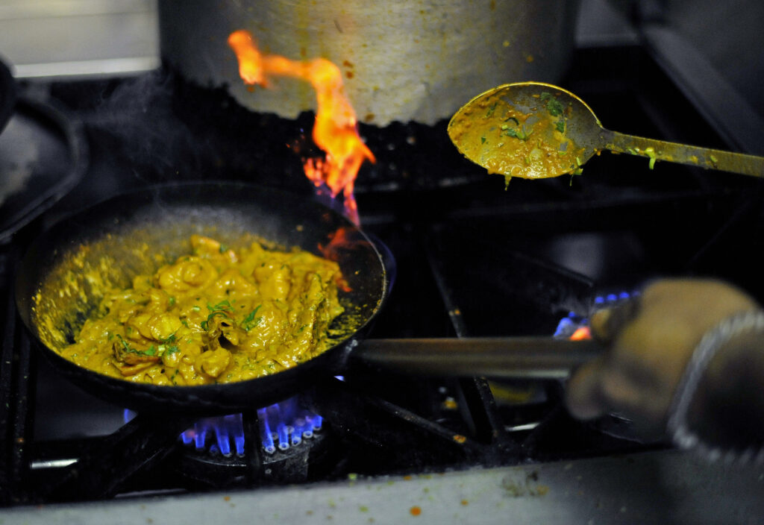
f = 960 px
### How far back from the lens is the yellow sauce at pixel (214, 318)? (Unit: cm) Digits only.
66

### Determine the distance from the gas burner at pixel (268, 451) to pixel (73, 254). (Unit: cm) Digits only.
21

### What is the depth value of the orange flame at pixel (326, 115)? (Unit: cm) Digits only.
71

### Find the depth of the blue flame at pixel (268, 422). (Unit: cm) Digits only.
65

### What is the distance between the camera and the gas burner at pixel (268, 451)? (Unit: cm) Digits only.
64

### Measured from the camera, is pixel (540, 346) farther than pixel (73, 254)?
Nope

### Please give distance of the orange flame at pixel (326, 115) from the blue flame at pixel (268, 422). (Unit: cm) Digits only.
23

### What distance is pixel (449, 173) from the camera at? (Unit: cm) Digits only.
76

